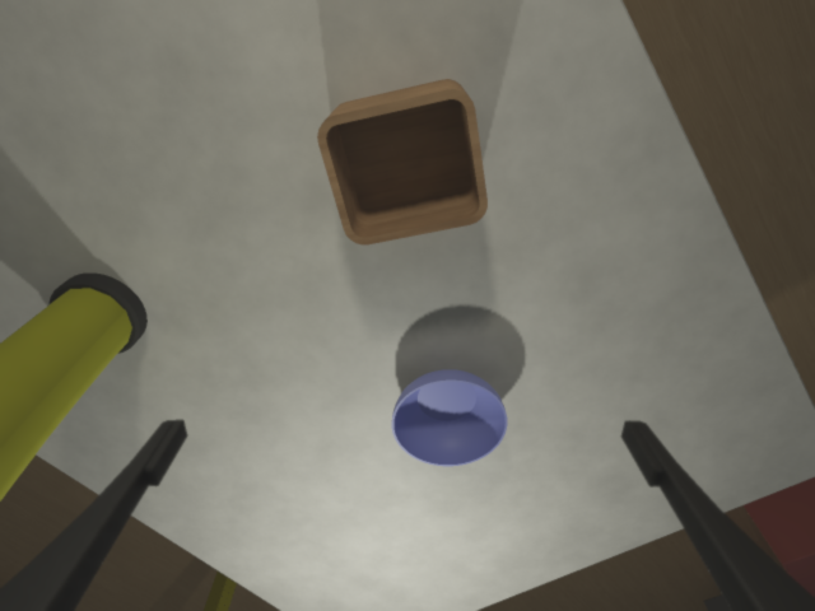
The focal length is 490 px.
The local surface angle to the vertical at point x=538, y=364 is 90 degrees.
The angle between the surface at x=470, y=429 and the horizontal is 46 degrees.
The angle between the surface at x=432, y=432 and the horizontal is 44 degrees.
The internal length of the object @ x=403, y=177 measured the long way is 10.4 cm.
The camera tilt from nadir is 30 degrees.
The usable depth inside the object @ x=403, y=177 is 6.4 cm.
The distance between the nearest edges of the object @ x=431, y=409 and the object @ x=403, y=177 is 16.9 cm.
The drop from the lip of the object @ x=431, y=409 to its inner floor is 4.4 cm.
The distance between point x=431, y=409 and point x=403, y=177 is 27.6 cm.
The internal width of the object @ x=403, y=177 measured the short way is 9.0 cm.
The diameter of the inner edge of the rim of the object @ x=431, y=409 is 12.0 cm.
